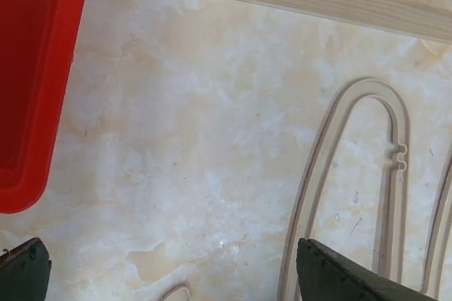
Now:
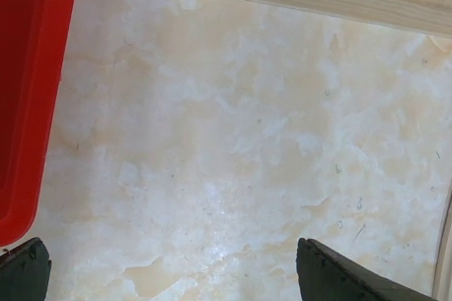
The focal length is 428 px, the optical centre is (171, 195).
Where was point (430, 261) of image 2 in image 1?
[424, 255]
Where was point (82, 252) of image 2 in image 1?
[88, 234]
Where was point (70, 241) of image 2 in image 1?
[77, 223]
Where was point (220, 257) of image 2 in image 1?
[220, 244]
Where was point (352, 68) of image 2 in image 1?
[347, 67]
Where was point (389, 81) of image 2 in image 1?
[382, 80]
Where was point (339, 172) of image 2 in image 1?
[335, 166]
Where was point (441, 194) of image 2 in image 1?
[435, 191]
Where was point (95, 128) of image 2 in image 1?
[102, 116]
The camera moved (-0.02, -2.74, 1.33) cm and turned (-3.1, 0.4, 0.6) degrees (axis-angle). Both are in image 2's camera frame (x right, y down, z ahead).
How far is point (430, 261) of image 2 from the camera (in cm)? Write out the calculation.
Match in image 1: (424, 255)
Lens distortion: small
Corrected for the turn = (424, 255) rotated by (3.1, -0.4, -0.6) degrees = (419, 229)
Parallax in y = 229 − 261 = -32 px
Pixels from centre = 229 − 195 = 34 px
Depth = (focal length × move down − pixels from centre × move ahead) / parallax = (428 × (-2.74) − 34 × 1.33) / (-32) = (-1172.72 − 45.22) / (-32) = -1217.94 / (-32) = 38.1 cm
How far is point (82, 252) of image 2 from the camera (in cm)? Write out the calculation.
Match in image 1: (88, 234)
Lens distortion: small
Corrected for the turn = (88, 234) rotated by (3.1, -0.4, -0.6) degrees = (85, 212)
Parallax in y = 212 − 252 = -40 px
Pixels from centre = 212 − 195 = 17 px
Depth = (focal length × move down − pixels from centre × move ahead) / parallax = (428 × (-2.74) − 17 × 1.33) / (-40) = (-1172.72 − 22.61) / (-40) = -1195.33 / (-40) = 29.9 cm
